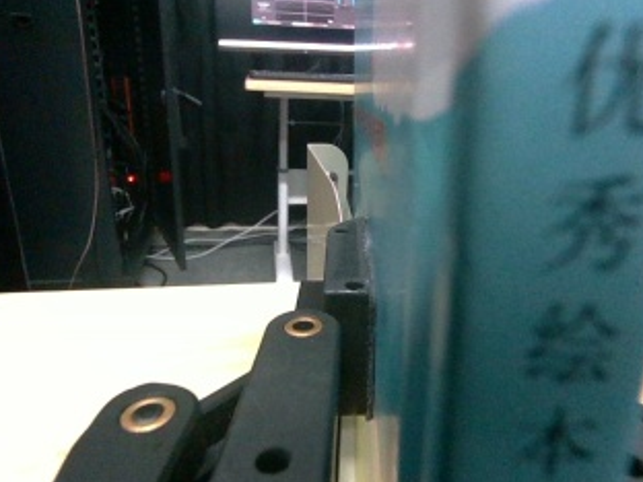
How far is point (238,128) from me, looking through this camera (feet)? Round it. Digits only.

6

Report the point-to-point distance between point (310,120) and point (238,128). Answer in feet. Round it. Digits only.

1

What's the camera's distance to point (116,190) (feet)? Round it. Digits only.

5

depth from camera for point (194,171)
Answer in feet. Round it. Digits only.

7

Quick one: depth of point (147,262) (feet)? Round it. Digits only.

6

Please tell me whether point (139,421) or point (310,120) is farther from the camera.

point (310,120)

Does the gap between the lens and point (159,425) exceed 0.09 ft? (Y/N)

Y.

